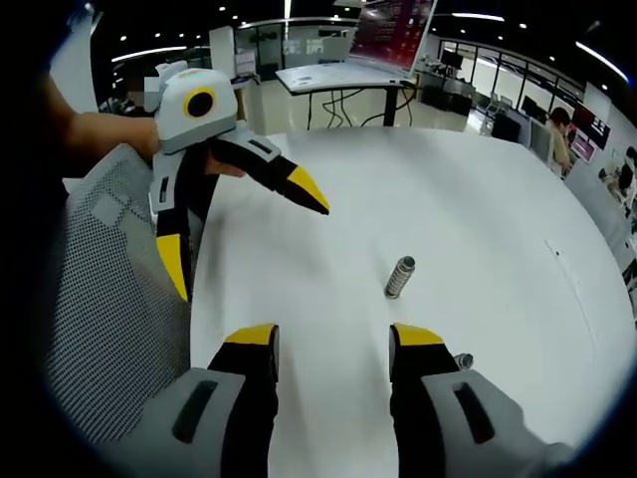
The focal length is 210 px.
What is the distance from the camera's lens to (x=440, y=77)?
3.334 metres

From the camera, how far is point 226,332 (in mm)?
175

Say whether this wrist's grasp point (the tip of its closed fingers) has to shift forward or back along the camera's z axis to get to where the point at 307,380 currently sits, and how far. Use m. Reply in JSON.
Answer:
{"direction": "forward", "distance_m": 0.023}

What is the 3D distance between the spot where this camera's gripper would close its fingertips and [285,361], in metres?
0.073

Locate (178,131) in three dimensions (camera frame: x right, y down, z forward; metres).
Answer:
(-0.125, -0.087, 0.130)

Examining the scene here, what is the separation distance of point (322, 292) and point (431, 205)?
211 millimetres

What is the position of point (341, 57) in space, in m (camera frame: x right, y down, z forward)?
(0.356, -4.345, 3.804)

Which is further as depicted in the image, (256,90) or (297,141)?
(256,90)

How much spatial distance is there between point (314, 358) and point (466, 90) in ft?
19.134

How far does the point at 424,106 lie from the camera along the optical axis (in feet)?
12.132

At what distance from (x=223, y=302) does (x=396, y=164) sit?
0.359 metres

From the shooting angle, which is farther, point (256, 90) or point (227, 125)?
point (256, 90)

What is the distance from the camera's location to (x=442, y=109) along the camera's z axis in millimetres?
3733

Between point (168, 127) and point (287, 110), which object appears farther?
point (287, 110)

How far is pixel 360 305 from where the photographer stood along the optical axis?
19.6 centimetres

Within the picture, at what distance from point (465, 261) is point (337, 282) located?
6.45 inches

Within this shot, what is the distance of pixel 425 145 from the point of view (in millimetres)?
441

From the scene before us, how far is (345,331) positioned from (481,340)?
0.484ft

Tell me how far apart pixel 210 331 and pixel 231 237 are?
0.406 feet

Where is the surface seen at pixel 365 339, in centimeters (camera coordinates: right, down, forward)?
(3.5, 9.4, 17.3)

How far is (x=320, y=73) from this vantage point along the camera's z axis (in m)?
0.371

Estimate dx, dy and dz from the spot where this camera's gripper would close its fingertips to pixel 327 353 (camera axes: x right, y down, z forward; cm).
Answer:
(-0.3, 4.1, 4.0)

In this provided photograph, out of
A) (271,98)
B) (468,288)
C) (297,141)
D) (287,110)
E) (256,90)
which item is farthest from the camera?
(271,98)

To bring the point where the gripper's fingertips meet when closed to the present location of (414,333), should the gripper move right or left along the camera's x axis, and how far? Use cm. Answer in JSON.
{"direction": "right", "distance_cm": 3.8}

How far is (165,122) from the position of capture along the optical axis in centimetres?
11.7

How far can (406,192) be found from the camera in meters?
0.313

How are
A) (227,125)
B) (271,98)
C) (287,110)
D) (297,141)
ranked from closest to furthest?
(227,125) → (297,141) → (287,110) → (271,98)
